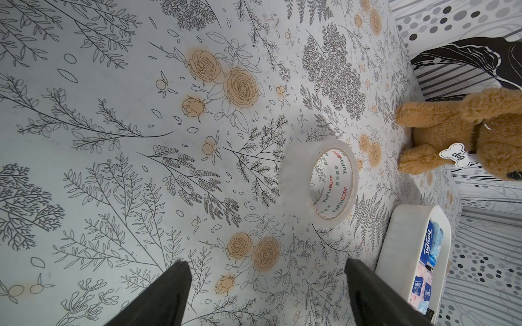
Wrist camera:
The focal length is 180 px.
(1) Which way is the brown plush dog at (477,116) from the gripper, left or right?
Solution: right
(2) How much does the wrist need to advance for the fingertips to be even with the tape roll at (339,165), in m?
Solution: The tape roll at (339,165) is 0.157 meters ahead.
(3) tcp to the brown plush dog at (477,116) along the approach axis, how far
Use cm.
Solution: About 21.0 centimeters, forward only.
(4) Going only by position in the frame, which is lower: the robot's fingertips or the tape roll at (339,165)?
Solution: In the frame, the robot's fingertips appear lower than the tape roll at (339,165).
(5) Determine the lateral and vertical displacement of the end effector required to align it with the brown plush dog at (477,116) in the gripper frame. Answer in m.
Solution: You'd move 0.316 meters right and 0.025 meters up.
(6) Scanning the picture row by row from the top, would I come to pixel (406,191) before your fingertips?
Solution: Yes.
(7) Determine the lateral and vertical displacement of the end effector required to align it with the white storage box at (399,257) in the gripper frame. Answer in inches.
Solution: Shift 9.7 inches right and 8.1 inches down.
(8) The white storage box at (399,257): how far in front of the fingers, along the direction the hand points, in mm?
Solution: I'd say 164 millimeters.
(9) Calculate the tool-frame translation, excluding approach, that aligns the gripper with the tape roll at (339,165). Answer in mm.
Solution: Move 102 millimeters right and 26 millimeters down.
